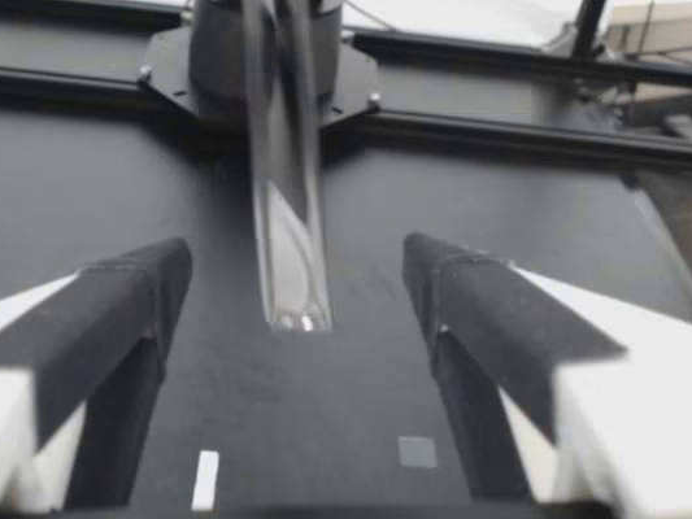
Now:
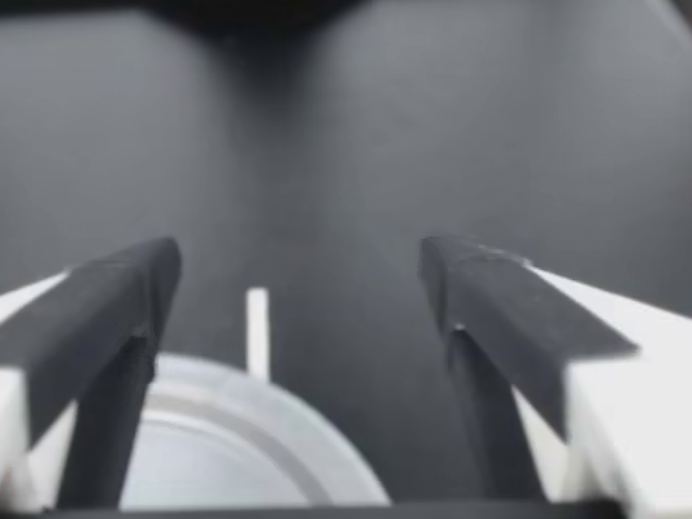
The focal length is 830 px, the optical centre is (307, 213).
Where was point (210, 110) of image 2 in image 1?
[192, 243]
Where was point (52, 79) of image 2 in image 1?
[36, 183]
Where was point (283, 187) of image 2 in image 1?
[255, 337]
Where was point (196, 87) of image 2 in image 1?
[181, 216]
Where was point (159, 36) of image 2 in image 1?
[152, 158]
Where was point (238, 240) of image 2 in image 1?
[199, 387]
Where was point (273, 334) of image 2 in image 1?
[221, 498]
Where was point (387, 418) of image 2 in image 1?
out of view
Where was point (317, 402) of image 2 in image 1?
out of view
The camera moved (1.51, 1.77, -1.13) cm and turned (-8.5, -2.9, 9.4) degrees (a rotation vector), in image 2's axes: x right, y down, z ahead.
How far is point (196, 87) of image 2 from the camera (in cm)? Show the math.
Match in image 1: (181, 216)
Lens distortion: small
With the camera's turn undone = (181, 216) rotated by (8.5, 2.9, -9.4) degrees = (215, 110)
Parallax in y = 110 - 87 = 23 px
Pixels from centre = 110 - 213 = -103 px
Depth = (focal length · move down - pixels from centre · move ahead) / parallax = (830 · 1.77 - (-103) · (-1.13)) / 23 = (1469.1 - 116.39) / 23 = 1352.71 / 23 = 58.8 cm
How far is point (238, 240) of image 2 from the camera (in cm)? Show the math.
Match in image 1: (199, 387)
Lens distortion: small
With the camera's turn undone = (199, 387) rotated by (8.5, 2.9, -9.4) degrees = (262, 273)
Parallax in y = 273 - 240 = 33 px
Pixels from centre = 273 - 213 = 60 px
Depth = (focal length · move down - pixels from centre · move ahead) / parallax = (830 · 1.77 - 60 · (-1.13)) / 33 = (1469.1 - (-67.8)) / 33 = 1536.9 / 33 = 46.6 cm
